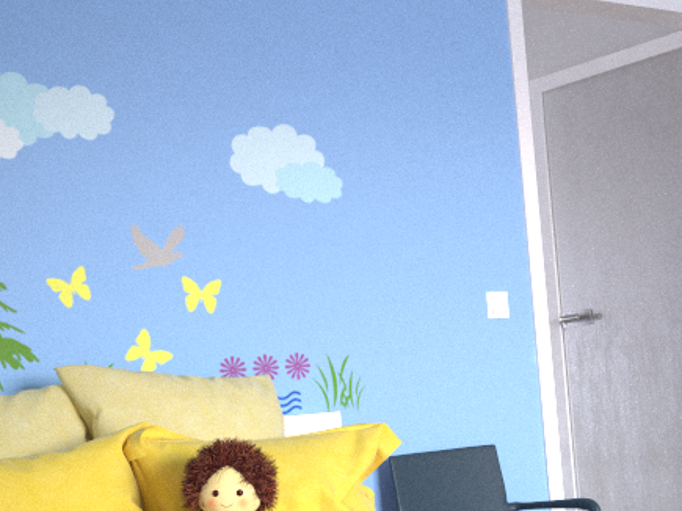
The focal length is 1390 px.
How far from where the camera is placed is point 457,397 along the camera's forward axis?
13.3 feet

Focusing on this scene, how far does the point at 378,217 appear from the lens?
4005mm

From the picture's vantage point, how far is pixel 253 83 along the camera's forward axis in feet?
12.6

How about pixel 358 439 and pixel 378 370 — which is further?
pixel 378 370

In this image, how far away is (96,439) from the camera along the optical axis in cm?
290

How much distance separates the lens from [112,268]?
357 cm

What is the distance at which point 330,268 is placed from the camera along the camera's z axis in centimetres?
390

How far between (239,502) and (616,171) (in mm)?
2923

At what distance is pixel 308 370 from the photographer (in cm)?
382

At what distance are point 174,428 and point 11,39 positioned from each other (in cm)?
105

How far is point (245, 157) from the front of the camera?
3809 mm

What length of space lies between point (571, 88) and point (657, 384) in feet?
4.04

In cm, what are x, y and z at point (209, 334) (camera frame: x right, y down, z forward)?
(-34, 21, 368)

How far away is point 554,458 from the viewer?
4205 millimetres

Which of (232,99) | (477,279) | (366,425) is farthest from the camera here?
(477,279)

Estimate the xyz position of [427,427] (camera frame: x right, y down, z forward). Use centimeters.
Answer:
(25, 50, 399)

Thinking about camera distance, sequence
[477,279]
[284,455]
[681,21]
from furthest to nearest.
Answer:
[681,21] → [477,279] → [284,455]

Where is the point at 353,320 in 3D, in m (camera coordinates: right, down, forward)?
(0.04, 0.18, 3.91)

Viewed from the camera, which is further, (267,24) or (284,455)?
(267,24)

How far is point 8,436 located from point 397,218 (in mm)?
1405

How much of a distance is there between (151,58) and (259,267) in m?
0.60

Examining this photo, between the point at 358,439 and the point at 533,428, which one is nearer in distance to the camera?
the point at 358,439

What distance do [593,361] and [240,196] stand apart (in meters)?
2.09
